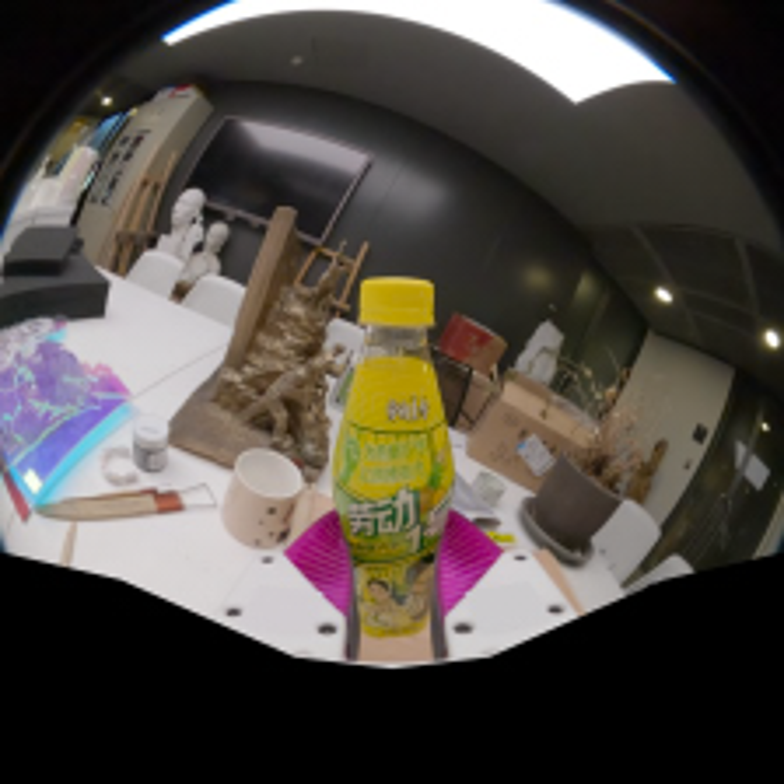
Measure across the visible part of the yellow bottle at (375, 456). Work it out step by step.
Actual size ≈ 4.4 cm
Edges: (334, 456), (449, 456)
Size in pixels = 449 − 334 = 115 px
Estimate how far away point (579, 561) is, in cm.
59.3
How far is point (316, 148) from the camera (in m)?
1.83
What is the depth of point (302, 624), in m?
0.06
